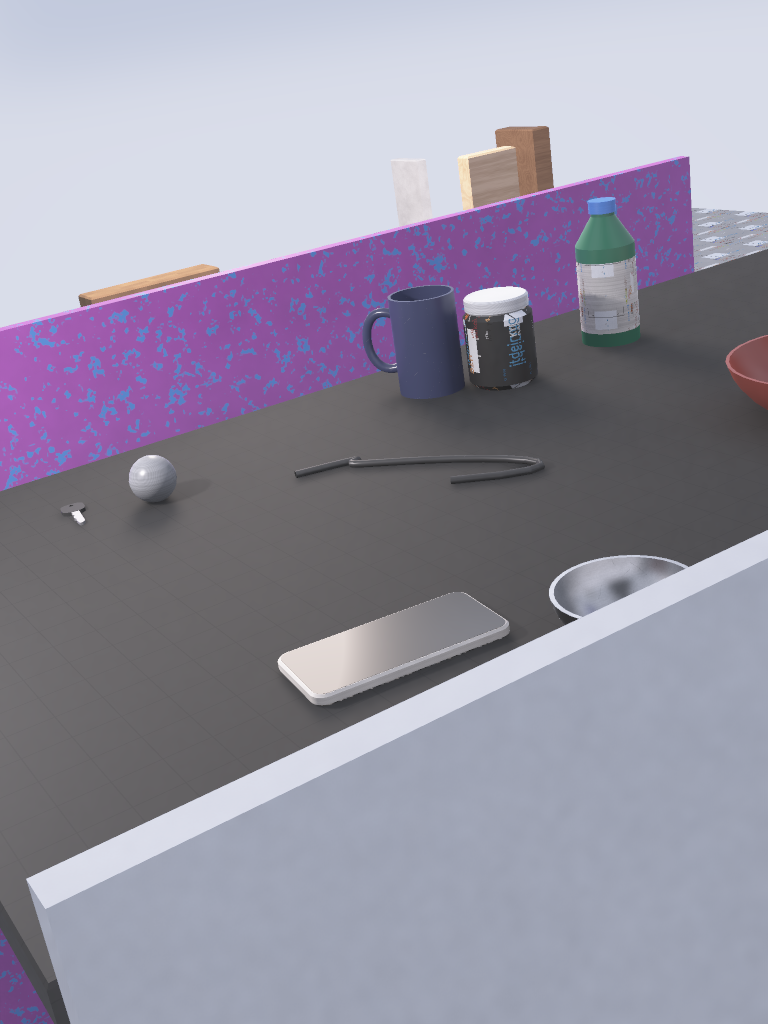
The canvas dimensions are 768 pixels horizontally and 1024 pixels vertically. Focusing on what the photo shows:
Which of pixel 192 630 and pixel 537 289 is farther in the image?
pixel 537 289

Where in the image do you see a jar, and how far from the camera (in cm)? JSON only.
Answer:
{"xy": [499, 338], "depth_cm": 125.6}

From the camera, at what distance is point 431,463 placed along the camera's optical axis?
3.642ft

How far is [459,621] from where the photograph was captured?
0.81 m

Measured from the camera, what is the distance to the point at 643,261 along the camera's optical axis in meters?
1.88

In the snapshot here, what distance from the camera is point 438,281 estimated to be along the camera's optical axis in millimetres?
1681

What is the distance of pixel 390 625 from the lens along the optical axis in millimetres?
813

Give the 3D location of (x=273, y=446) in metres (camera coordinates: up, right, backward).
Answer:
(0.065, -0.109, -1.217)

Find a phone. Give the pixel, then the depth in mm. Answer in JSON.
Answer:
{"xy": [391, 647], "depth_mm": 785}

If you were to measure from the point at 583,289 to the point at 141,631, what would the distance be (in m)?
0.71

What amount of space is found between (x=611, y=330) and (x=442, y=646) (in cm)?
69.1

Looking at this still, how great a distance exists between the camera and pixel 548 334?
4.791 ft

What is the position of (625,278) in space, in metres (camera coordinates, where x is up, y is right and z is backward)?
(0.256, 0.265, -1.350)

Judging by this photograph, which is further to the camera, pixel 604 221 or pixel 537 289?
pixel 537 289

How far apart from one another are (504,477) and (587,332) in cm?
40.0

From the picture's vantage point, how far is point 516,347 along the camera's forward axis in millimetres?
1262

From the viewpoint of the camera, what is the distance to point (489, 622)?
0.80 meters

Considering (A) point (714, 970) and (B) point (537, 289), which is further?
(B) point (537, 289)

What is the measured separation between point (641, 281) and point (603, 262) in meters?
0.57
